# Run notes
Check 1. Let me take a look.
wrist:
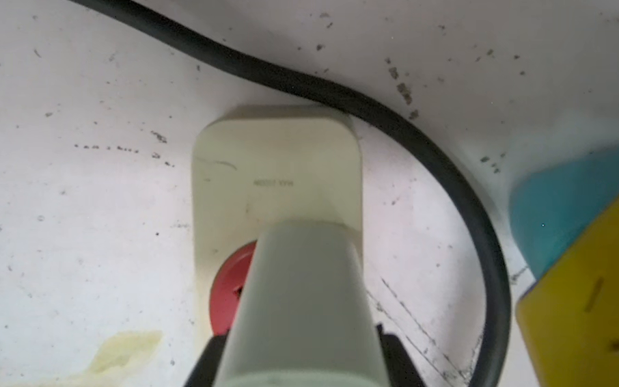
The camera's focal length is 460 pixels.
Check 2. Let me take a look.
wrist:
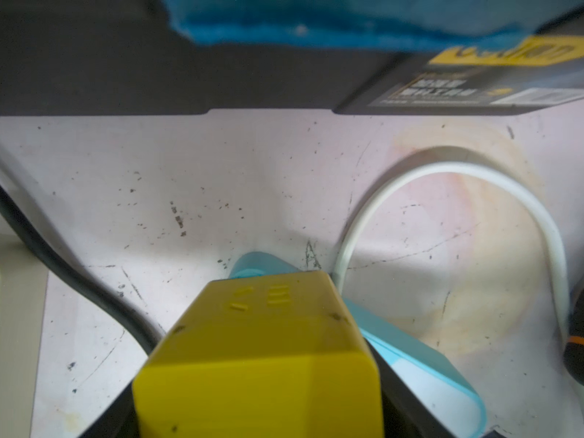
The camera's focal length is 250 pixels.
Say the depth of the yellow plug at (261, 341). 2.4 in
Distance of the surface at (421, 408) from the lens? 2.6 in
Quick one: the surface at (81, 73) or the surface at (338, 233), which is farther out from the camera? the surface at (338, 233)
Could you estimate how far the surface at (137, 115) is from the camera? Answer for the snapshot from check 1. 5.9 in
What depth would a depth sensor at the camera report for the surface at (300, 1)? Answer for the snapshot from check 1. 5.4 in
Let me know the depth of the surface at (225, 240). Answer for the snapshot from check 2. 5.6 in
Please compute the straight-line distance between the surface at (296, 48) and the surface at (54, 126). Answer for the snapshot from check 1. 3.4 in
